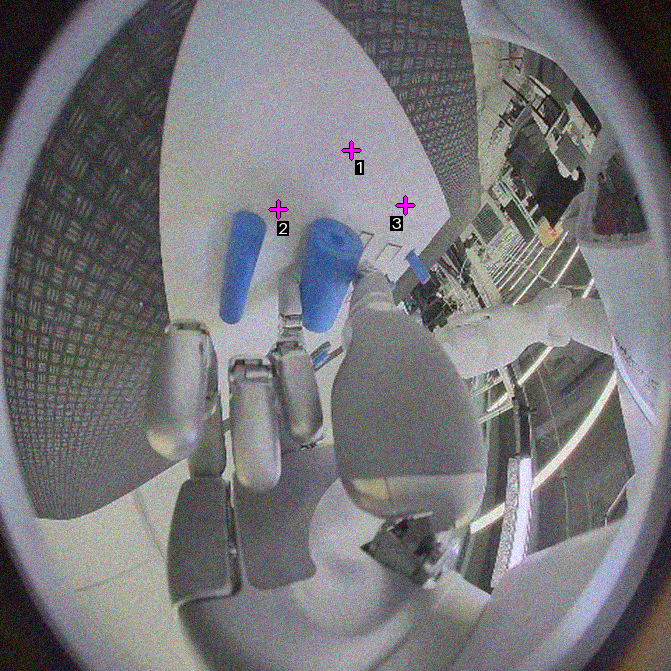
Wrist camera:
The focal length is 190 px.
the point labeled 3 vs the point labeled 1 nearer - the point labeled 1
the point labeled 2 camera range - 8.3 centimetres
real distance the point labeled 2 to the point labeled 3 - 12.9 centimetres
